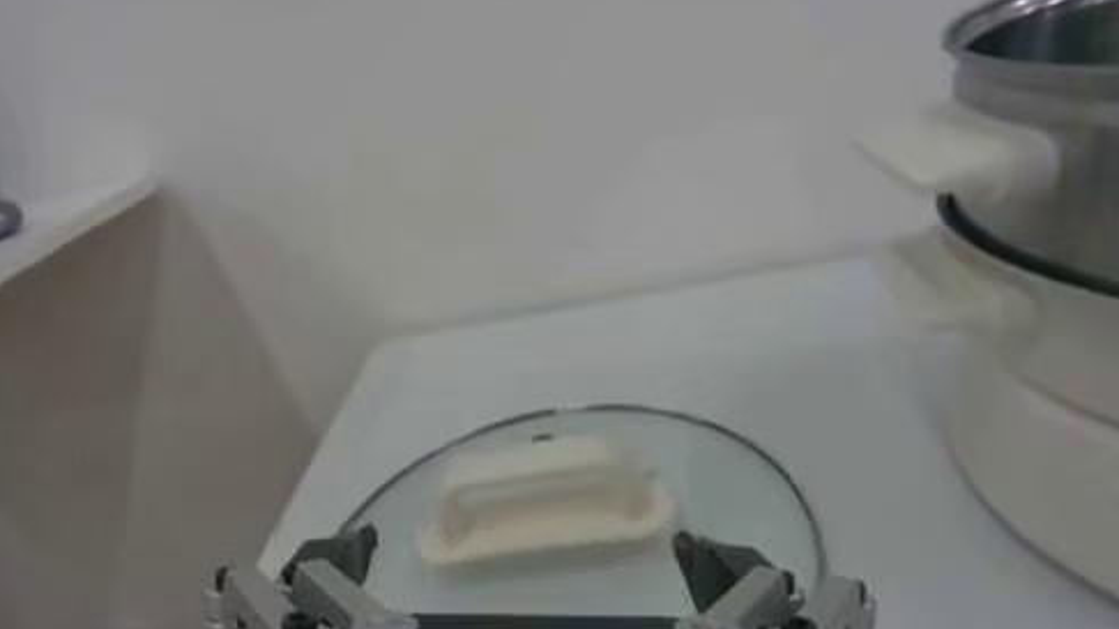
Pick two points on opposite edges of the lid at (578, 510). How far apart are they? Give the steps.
True size ~ 27.2 cm
Opposite edges: (360, 510), (809, 510)
Size in the image = 809 - 360 = 449 px
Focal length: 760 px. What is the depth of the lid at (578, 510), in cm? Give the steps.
Depth = focal length * true size / size in the image = 760 * 27.2 / 449 = 46.0 cm
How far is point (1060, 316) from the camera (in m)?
0.268
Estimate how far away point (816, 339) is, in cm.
54.1
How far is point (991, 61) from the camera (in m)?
0.264
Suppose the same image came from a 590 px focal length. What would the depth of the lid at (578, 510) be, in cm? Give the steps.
Depth = focal length * true size / size in the image = 590 * 27.2 / 449 = 35.7 cm
